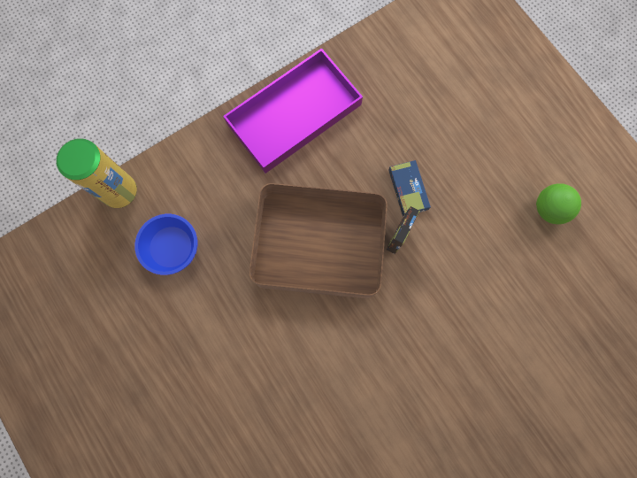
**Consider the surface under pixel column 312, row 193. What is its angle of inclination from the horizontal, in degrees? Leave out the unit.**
88

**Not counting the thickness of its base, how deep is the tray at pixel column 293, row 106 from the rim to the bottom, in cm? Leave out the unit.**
2.3

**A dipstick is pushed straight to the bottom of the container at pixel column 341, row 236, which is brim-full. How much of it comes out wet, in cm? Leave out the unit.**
4.2

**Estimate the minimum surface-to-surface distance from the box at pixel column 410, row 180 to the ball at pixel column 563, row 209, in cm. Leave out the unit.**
14.7

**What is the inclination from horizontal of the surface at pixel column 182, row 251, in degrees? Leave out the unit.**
0

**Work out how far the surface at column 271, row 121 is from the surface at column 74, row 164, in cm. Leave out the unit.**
28.2

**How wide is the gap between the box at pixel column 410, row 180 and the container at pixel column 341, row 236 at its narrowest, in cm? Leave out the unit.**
2.5

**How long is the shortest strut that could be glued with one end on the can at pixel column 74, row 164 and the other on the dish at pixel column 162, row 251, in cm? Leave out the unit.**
4.6

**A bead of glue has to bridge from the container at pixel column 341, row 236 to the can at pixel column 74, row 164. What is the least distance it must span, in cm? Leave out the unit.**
18.4

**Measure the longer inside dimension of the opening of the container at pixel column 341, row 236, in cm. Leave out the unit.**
17.2

